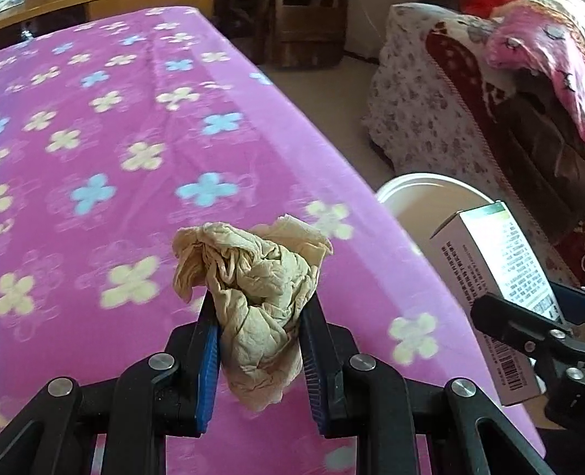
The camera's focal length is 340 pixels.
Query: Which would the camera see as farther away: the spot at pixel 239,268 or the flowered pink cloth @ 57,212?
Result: flowered pink cloth @ 57,212
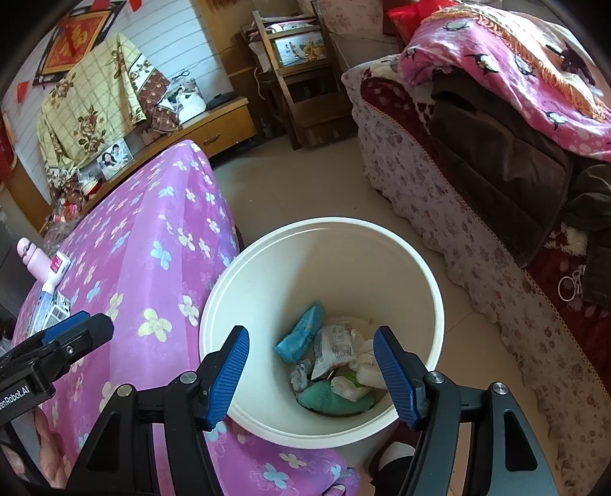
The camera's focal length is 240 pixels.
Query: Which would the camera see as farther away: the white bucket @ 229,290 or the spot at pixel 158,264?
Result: white bucket @ 229,290
